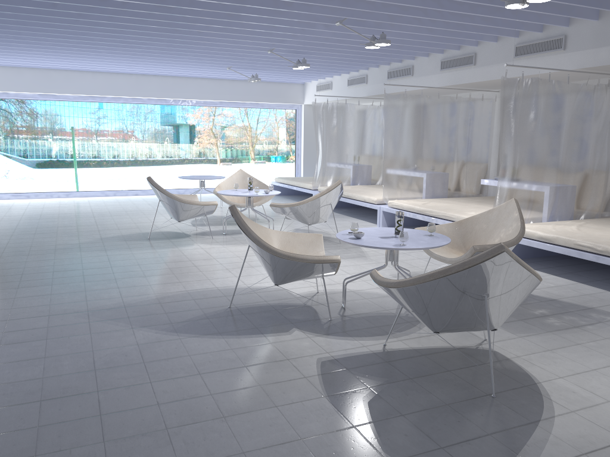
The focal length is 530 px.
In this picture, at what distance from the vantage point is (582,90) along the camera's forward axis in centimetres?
567

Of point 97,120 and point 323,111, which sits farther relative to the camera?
point 97,120

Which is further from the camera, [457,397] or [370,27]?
[370,27]

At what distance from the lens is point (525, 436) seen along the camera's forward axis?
2.23m

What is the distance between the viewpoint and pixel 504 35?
20.4 ft

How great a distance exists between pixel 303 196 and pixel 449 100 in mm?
4395

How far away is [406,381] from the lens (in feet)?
8.97

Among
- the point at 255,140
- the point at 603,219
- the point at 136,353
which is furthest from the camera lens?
the point at 255,140

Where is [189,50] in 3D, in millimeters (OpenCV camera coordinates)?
(-1707, -2634, 7824)

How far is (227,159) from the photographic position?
527 inches

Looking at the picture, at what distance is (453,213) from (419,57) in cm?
314

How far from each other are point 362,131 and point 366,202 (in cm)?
224

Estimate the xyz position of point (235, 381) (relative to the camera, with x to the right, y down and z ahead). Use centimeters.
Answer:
(-36, 78, 270)

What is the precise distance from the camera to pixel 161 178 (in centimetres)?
1279

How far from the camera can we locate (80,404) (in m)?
2.45

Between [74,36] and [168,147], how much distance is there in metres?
5.90

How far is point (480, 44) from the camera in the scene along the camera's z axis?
6900 mm

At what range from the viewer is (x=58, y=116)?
38.3 feet

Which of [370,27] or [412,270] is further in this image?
[370,27]

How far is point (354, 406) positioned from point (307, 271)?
122cm

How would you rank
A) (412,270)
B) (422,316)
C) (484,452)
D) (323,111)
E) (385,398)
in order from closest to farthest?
(484,452)
(385,398)
(422,316)
(412,270)
(323,111)

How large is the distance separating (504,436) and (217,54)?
710 cm

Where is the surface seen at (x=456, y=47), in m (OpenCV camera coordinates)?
(2.07, -2.47, 7.23)
